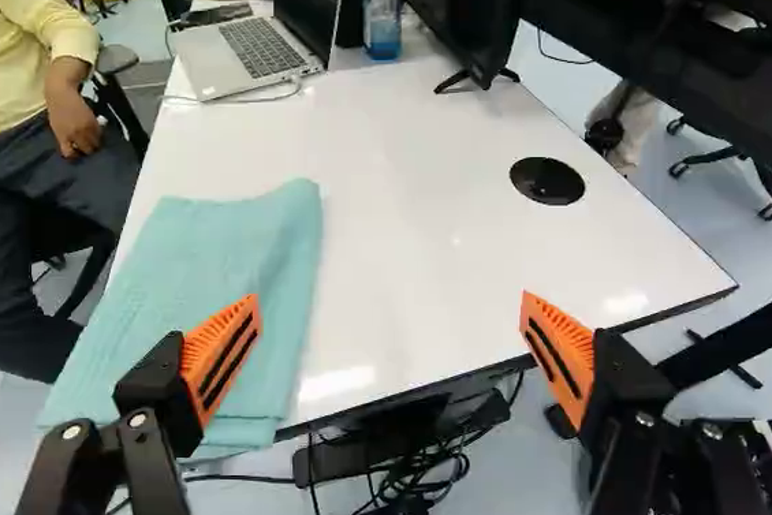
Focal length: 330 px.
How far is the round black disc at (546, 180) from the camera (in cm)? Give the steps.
Real span ≈ 9.0 cm
Endpoints: (510, 171), (584, 190)
Span in pixels = sqrt((584 - 510)^2 + (190 - 171)^2) = 76 px
Distance from the camera = focal length * real span / span in pixels = 330 * 9.0 / 76 = 39.1 cm
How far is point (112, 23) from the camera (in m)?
2.96
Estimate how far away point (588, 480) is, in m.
0.83
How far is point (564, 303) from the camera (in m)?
0.30
